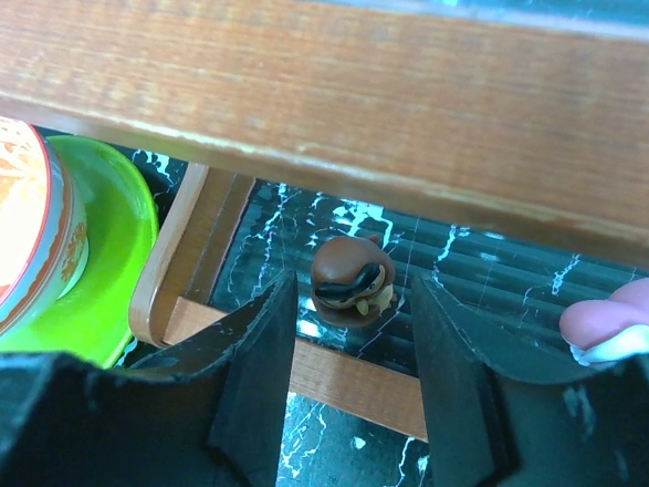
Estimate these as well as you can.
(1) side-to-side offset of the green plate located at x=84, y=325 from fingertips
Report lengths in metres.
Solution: left by 0.134 metres
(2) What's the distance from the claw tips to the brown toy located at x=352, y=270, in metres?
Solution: 0.014 metres
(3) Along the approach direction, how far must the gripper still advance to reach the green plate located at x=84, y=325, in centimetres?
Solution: 1.9 centimetres
